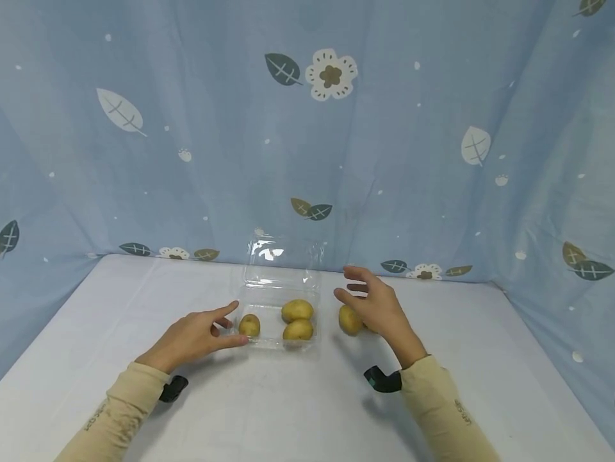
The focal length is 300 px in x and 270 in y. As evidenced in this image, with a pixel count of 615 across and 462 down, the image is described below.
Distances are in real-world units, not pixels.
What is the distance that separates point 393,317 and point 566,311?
0.429 metres

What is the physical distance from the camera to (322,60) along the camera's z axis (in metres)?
0.455

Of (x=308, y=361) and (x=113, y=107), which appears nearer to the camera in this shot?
(x=113, y=107)

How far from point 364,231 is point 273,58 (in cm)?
41.0

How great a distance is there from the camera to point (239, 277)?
692 millimetres

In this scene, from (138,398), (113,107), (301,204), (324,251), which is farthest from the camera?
(324,251)

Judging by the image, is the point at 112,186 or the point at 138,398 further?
the point at 112,186

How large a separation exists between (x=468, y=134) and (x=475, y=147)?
31 mm

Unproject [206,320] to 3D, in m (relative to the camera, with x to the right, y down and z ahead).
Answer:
(-0.170, 0.167, 0.492)

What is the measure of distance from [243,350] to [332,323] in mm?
185

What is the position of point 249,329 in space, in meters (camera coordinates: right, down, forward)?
(-0.107, 0.201, 0.545)

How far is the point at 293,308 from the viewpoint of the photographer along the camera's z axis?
60.3 centimetres

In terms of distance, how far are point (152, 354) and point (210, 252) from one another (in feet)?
1.035

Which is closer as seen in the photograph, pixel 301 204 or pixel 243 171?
pixel 243 171

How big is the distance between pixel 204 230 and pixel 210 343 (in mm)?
288

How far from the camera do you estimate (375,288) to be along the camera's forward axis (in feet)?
1.569

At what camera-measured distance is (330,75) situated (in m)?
0.465

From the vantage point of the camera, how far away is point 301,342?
1.784ft

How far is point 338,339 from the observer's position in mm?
596

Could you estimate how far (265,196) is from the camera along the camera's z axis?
60.7cm

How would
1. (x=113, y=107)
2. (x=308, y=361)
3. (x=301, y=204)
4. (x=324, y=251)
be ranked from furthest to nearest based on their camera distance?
(x=324, y=251), (x=301, y=204), (x=308, y=361), (x=113, y=107)

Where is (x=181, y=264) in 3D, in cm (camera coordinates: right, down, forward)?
(-30.1, 8.8, 69.6)

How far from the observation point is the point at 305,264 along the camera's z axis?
72.0 cm
